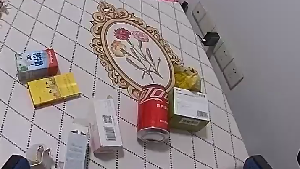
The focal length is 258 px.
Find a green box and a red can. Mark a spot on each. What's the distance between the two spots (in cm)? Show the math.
Green box: pixel (189, 109), depth ≈ 52.8 cm
Red can: pixel (153, 112), depth ≈ 49.6 cm
Difference in the image plane ≈ 7.7 cm
Depth difference = 52.8 - 49.6 = 3.2 cm
Distance = √(difference in the image plane² + depth difference²) = √(7.7² + 3.2²) = 8.3 cm
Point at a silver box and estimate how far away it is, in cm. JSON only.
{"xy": [75, 160], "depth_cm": 42.1}
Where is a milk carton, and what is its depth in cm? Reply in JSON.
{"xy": [37, 63], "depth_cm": 50.7}
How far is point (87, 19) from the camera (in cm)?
66.9
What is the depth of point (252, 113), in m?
0.94
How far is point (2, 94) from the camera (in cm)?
47.6
